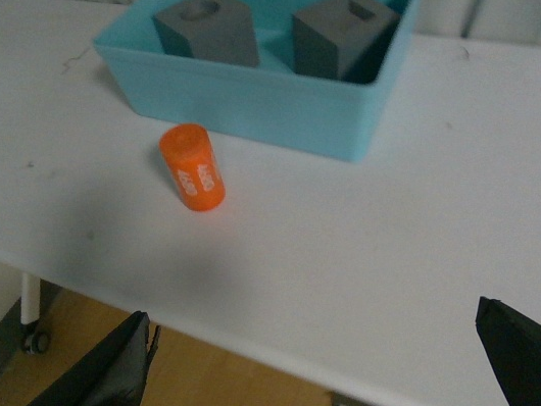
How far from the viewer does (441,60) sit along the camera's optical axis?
1.747 ft

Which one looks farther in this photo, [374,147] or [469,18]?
[469,18]

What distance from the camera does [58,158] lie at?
50.2cm

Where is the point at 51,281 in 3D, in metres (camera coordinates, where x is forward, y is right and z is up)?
(0.391, -0.215, -0.077)

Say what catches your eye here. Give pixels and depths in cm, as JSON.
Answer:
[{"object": "caster", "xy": [36, 341], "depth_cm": 119.7}]

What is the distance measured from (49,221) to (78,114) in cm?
18.2

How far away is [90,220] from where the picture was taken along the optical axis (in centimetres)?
43.1

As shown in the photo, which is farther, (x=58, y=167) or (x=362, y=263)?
(x=58, y=167)

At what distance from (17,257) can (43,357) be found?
98.4cm

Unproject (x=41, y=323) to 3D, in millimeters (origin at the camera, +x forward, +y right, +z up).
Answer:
(1264, -734, -387)

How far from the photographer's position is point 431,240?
1.220 feet

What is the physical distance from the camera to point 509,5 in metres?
0.507

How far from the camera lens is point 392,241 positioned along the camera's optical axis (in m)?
0.375

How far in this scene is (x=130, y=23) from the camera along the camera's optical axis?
49.8 centimetres

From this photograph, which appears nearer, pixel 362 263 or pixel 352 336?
pixel 352 336

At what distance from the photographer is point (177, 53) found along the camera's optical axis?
1.689 feet

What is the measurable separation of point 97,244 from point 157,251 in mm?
67

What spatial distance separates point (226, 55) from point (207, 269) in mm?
279
